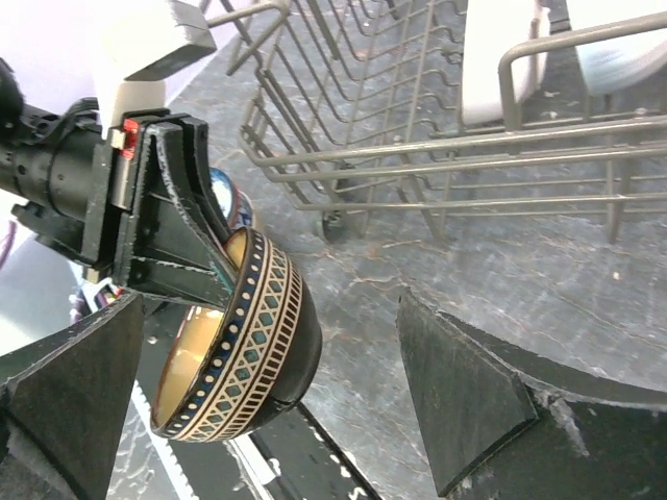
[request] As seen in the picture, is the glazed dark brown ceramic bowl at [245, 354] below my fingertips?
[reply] Yes.
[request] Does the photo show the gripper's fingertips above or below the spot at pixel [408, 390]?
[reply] In the photo, the gripper's fingertips are above the spot at pixel [408, 390].
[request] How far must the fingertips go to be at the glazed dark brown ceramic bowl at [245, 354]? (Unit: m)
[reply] The glazed dark brown ceramic bowl is 0.042m away.
